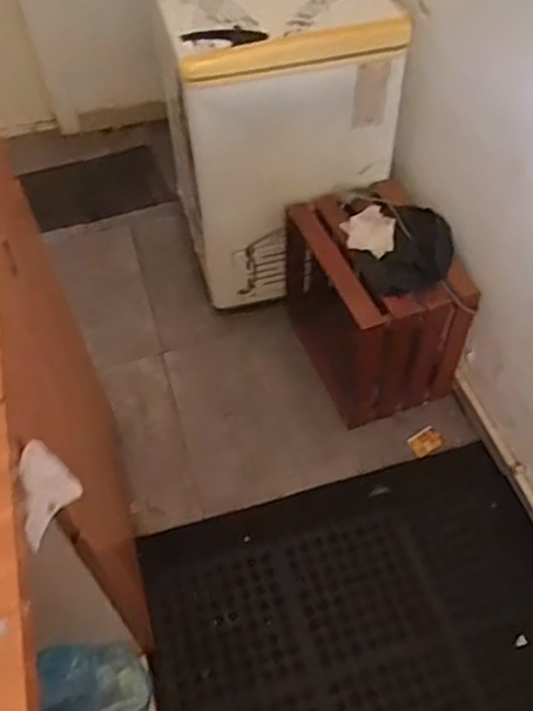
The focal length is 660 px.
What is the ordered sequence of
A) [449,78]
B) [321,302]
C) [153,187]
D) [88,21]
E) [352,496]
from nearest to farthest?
[449,78], [352,496], [321,302], [88,21], [153,187]

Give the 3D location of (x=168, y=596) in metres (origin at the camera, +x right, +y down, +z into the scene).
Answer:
(-0.215, 0.527, 1.442)

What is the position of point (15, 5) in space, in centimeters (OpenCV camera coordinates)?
(-87.5, -122.0, 228.8)

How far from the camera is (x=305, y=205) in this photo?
1701 mm

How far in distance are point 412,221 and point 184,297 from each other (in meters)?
0.808

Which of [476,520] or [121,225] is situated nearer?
[476,520]

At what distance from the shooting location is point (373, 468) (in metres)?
1.699

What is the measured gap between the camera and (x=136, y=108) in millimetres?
2474

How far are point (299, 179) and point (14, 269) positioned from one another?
101.3 centimetres

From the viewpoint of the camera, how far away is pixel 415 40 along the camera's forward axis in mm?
1521

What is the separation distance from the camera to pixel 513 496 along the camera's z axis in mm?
1603

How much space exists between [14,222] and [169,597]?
863 millimetres

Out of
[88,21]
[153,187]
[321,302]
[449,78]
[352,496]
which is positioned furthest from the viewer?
[153,187]

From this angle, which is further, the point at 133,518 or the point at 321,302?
the point at 321,302

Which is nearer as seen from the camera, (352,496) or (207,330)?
(352,496)

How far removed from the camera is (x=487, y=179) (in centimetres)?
140.0

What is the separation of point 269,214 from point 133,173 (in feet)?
3.398

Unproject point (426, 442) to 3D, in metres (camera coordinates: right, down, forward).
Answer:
(0.415, 0.225, 1.712)

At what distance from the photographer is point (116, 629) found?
4.149ft

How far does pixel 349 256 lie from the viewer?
158.9 cm

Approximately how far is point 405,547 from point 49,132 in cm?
205.5

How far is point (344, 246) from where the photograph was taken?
1605mm

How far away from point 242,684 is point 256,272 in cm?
105.8
